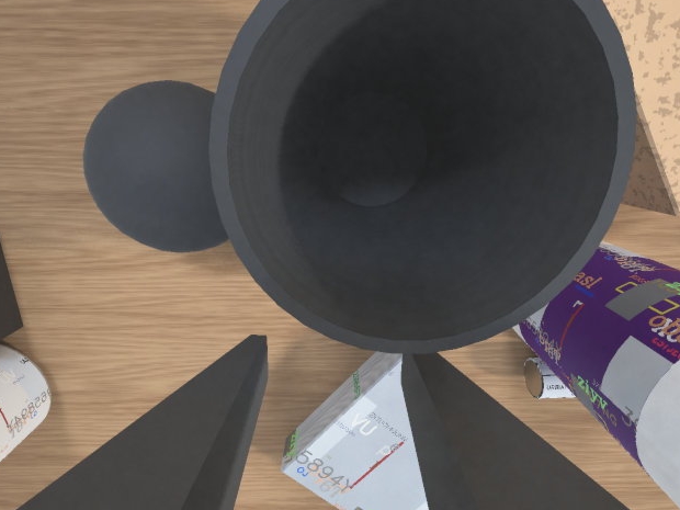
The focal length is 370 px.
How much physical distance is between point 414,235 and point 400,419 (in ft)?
0.31

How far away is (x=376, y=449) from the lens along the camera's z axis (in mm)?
174

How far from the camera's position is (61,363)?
0.604 feet

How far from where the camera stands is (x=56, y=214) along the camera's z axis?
6.39 inches

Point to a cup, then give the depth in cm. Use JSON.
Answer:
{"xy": [421, 157], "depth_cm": 15.3}

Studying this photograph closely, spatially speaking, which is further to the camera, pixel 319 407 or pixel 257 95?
pixel 319 407

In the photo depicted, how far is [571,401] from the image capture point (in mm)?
194

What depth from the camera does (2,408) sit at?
15.9cm

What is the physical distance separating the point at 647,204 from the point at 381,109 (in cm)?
9.6

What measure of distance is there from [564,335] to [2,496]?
29.8 centimetres

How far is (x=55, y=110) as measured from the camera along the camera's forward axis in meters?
0.15

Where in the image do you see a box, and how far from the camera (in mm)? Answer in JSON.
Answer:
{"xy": [361, 446], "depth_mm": 174}

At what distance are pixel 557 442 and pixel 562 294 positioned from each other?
11.3 cm

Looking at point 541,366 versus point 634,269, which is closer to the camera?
point 634,269

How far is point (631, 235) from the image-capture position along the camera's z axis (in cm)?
16.7

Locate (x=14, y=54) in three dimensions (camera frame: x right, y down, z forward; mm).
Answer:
(-125, -77, 144)

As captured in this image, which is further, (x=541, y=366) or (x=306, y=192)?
(x=541, y=366)

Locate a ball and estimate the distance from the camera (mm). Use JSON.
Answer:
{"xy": [156, 166], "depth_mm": 102}

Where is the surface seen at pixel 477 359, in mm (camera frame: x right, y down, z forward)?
(68, 52, 186)

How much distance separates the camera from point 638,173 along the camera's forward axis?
0.12 m
